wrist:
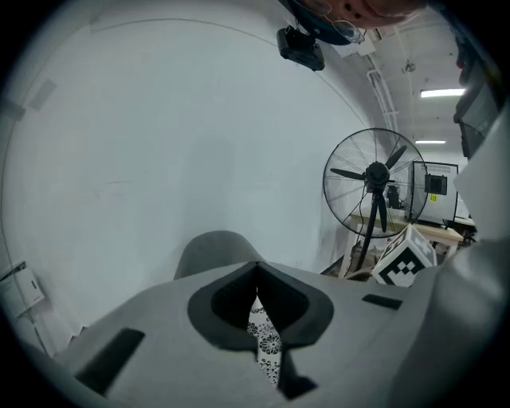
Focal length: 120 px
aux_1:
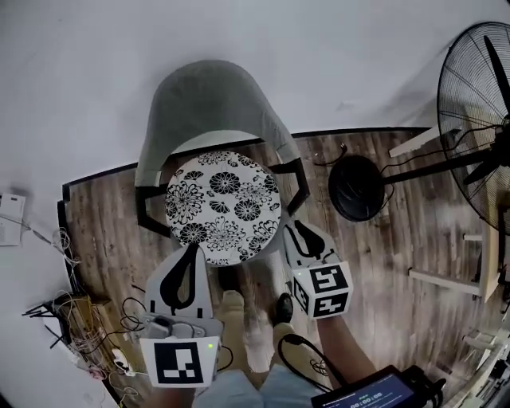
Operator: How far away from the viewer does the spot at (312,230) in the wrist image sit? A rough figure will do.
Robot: The scene depth at the spot at (312,230) in the wrist image is 92 centimetres.
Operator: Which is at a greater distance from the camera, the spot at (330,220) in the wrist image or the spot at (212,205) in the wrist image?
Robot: Of the spot at (330,220) in the wrist image and the spot at (212,205) in the wrist image, the one sitting further away is the spot at (330,220) in the wrist image.
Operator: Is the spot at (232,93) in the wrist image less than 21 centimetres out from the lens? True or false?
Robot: False.
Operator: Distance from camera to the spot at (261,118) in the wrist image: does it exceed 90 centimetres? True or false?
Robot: False.
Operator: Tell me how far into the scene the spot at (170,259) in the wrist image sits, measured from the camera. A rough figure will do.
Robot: The camera is separated from the spot at (170,259) in the wrist image by 45 centimetres.
